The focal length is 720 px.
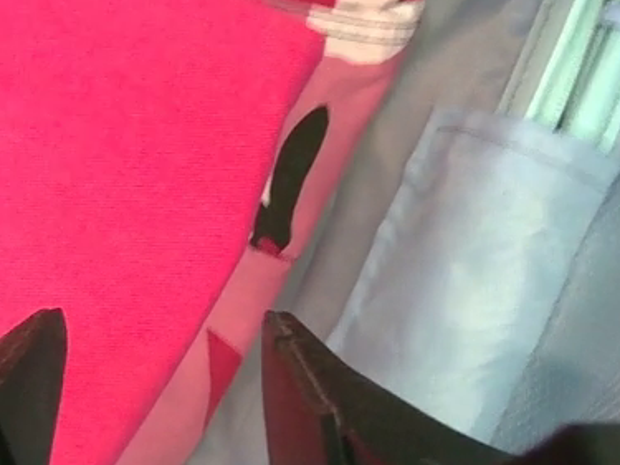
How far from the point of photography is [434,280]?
27.0 cm

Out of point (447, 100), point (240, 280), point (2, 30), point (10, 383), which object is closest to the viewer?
point (10, 383)

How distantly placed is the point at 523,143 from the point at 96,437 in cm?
19.5

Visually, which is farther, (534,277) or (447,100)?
(447,100)

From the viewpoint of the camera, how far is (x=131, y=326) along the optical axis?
10.89 inches

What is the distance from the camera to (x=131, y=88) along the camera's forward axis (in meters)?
0.261

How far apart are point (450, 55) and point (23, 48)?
0.170 m

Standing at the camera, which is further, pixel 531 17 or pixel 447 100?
pixel 447 100

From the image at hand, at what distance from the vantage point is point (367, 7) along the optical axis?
1.032 ft

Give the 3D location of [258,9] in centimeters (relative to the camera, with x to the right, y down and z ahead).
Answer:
(-2.0, -8.4, 27.2)

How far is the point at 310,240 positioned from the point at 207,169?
84 millimetres

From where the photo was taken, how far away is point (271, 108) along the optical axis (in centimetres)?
27.6

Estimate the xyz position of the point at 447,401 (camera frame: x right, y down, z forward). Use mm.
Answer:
(47, 59, 261)

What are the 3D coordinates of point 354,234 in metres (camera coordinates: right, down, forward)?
(0.019, 0.001, 0.328)

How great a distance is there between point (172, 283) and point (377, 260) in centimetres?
8.5

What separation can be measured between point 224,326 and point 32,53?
152mm

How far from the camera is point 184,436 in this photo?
1.133ft

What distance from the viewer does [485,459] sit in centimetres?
7.7

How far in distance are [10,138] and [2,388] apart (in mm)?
181

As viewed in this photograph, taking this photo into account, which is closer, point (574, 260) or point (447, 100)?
point (574, 260)

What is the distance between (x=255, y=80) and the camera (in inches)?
10.75

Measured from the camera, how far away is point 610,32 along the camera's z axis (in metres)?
0.267

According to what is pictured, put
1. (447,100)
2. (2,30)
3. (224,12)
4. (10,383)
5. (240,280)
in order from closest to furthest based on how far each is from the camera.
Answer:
(10,383) < (2,30) < (224,12) < (447,100) < (240,280)
